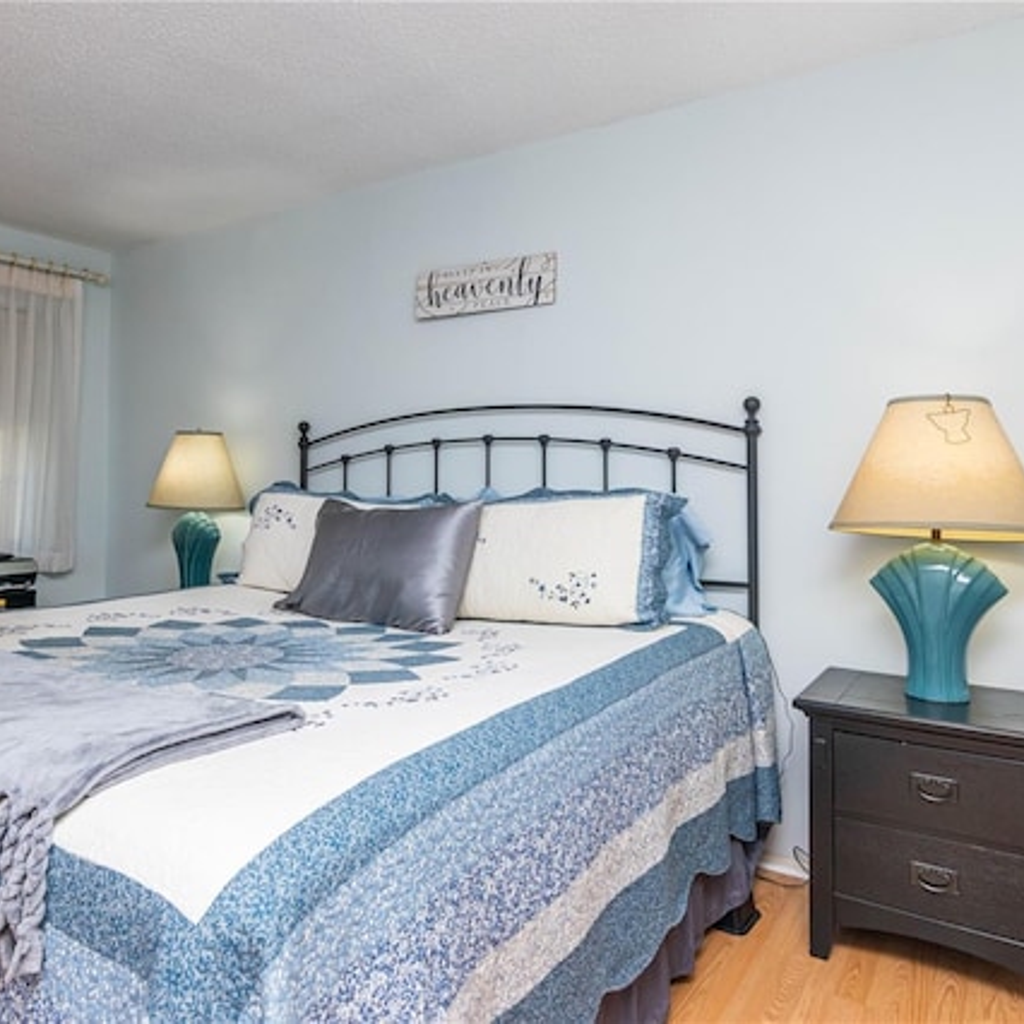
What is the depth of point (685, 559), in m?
2.365
